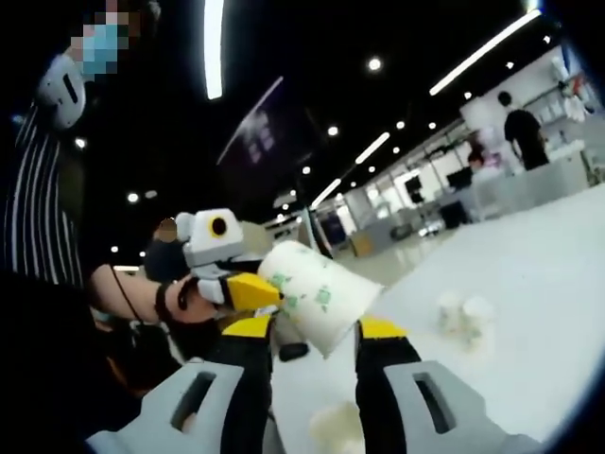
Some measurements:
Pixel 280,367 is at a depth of 0.5 m.
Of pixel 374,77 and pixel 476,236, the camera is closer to pixel 476,236.
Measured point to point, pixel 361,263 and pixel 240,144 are 4.8 m apart.
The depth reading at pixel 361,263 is 5.1 m.
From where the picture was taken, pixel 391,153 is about 5.5 m away.
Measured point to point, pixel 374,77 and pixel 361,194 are 3.9 m apart.
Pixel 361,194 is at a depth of 6.0 m.
